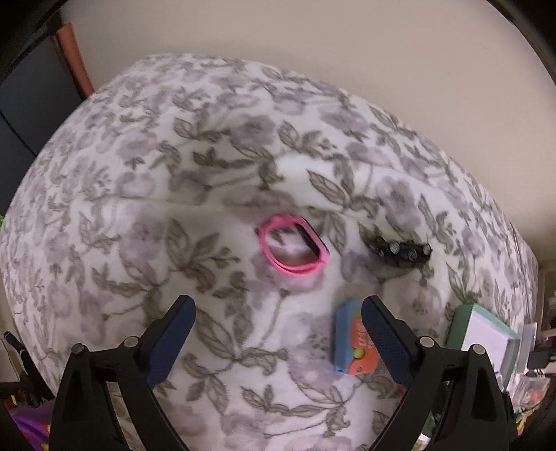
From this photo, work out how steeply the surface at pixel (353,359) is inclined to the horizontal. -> 4°.
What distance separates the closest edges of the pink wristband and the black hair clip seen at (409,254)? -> 43 mm.
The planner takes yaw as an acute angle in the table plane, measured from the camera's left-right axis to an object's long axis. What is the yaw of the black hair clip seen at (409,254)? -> 12°.
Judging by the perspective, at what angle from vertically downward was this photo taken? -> 22°.
